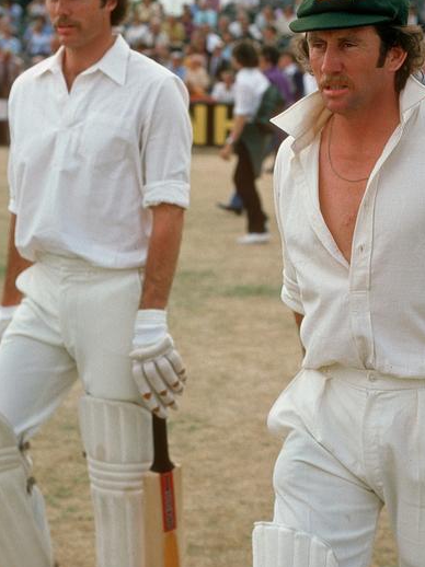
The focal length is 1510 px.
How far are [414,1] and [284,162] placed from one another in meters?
33.6

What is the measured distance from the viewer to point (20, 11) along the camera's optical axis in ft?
126

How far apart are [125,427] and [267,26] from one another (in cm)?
2790

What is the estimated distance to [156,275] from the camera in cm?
456

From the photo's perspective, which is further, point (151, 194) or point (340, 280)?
point (151, 194)

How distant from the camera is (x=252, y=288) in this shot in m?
12.1

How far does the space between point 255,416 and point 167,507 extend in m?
3.28

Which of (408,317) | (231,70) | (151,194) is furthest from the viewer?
(231,70)

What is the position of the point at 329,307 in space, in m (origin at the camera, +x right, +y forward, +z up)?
(0.27, 3.51, -0.05)

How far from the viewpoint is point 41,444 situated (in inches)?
289

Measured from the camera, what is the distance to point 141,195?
4.69 meters

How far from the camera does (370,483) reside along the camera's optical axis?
345cm

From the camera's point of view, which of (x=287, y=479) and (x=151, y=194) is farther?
(x=151, y=194)

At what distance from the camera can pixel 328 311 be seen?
3512 millimetres

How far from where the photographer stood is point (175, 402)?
453 cm

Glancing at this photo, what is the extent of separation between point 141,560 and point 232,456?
2.43 m

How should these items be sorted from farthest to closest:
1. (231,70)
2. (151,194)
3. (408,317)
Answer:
(231,70) > (151,194) > (408,317)

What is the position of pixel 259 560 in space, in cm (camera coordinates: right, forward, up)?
(10, 338, -62)

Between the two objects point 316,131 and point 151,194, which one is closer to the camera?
point 316,131

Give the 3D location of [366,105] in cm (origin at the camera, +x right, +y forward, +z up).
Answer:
(36, 353, 42)

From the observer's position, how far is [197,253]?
46.1ft

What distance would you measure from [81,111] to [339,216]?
1.40 metres

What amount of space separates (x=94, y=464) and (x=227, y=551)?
4.20 ft
